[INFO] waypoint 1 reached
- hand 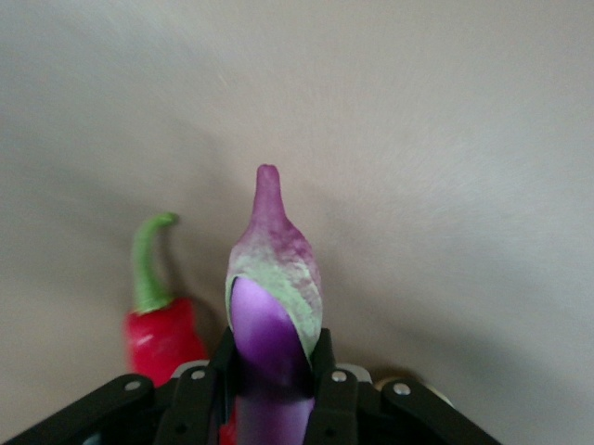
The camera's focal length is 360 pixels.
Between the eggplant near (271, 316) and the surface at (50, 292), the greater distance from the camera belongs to the surface at (50, 292).
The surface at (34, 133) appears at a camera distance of 18cm.
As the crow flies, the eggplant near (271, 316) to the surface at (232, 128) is 10cm.
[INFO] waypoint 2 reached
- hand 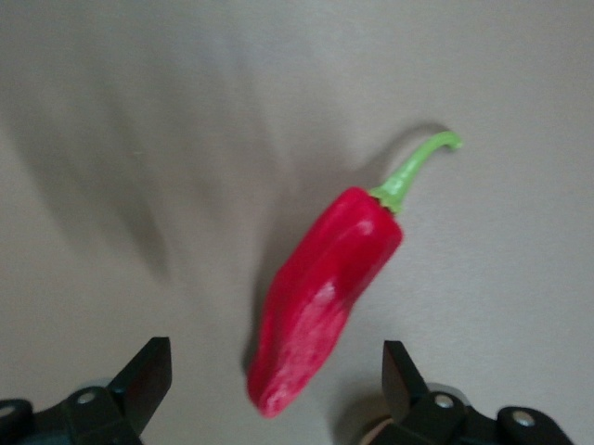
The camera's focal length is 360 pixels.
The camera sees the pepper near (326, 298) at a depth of 16cm.
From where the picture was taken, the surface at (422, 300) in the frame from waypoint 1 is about 21cm away.
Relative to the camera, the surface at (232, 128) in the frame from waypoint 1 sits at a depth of 18cm.
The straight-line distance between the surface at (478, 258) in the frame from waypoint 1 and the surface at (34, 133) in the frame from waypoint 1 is 24cm.
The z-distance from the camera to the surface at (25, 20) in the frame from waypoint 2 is 16cm.
